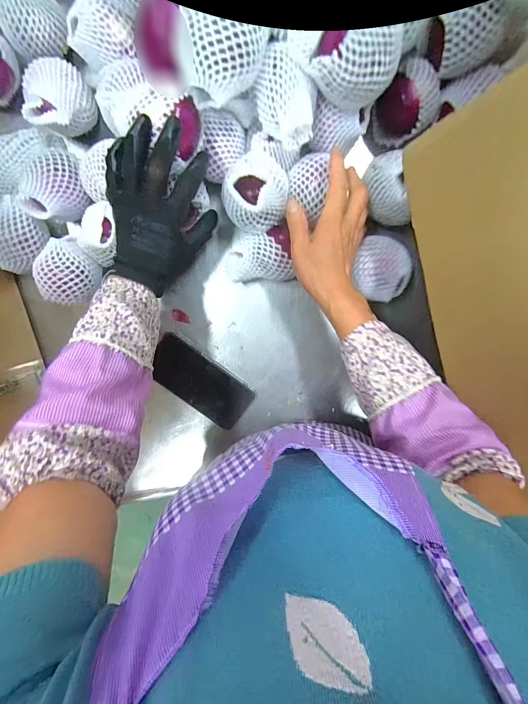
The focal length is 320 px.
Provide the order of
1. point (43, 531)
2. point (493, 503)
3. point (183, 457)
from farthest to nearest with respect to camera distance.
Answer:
point (183, 457)
point (493, 503)
point (43, 531)

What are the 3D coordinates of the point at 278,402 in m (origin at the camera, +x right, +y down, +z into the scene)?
(0.023, 0.080, 0.516)

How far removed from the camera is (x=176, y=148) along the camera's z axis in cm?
34.4

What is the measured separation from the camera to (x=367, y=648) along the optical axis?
14.2cm

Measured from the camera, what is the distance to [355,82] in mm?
320

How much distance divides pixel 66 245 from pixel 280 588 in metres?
0.444

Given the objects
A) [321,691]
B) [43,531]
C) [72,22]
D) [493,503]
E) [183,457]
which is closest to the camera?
[321,691]

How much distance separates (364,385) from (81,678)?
0.982 feet

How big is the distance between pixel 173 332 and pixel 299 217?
253mm

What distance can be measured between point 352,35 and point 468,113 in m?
0.127

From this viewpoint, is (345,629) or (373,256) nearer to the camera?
(345,629)

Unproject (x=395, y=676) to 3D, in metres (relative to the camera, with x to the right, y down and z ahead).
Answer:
(0.054, 0.133, 0.133)

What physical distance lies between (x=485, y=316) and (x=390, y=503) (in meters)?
0.201

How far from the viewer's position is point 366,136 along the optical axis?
45.0 centimetres

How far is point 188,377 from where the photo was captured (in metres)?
0.509

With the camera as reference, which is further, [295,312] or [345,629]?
[295,312]

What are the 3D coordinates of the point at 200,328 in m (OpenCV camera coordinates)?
(-0.098, -0.037, 0.502)

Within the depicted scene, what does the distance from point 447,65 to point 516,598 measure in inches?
19.40

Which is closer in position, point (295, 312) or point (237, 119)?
point (237, 119)

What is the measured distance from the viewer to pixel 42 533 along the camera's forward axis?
232mm

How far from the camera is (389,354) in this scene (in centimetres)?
33.7

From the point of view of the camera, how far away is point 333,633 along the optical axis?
0.487 ft

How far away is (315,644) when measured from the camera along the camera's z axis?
14.5cm
